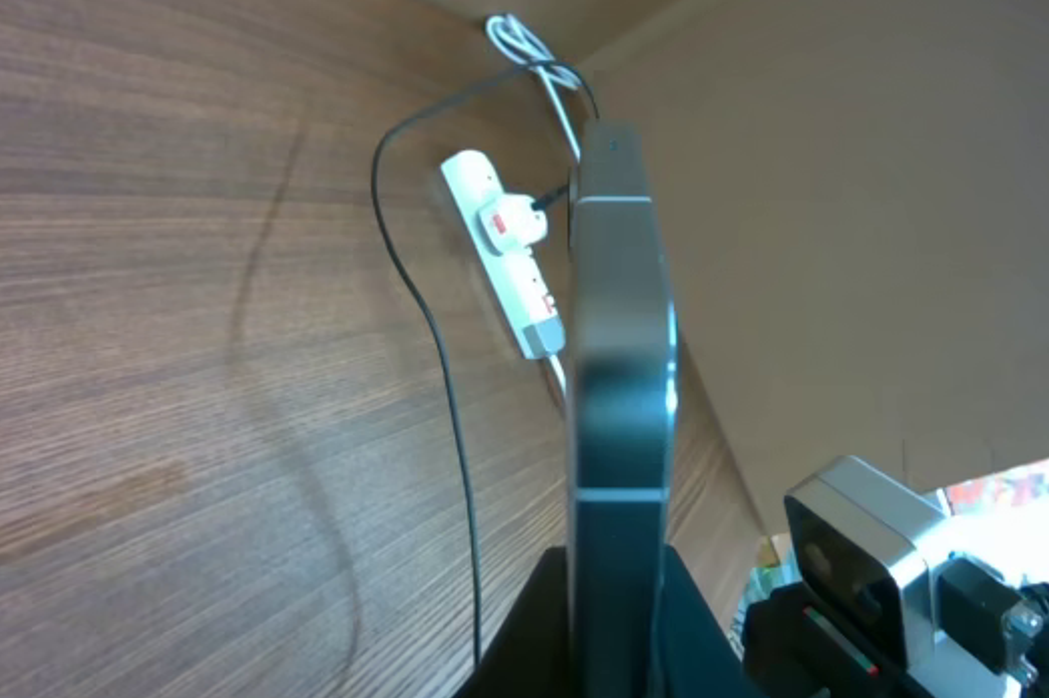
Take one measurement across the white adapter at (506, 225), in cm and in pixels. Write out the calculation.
Real span: about 20.4 cm
Opposite edges: (474, 150), (560, 349)
Span in the image = sqrt((560 - 474)^2 + (349 - 150)^2) = 217 px
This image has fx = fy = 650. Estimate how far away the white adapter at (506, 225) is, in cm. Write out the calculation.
Distance = focal length * real span / span in the image = 650 * 20.4 / 217 = 61.1 cm
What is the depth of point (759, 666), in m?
0.198
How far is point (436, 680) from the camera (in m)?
0.401
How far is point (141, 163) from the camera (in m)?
0.356
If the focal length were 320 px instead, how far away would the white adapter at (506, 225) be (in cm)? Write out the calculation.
Distance = focal length * real span / span in the image = 320 * 20.4 / 217 = 30.1 cm
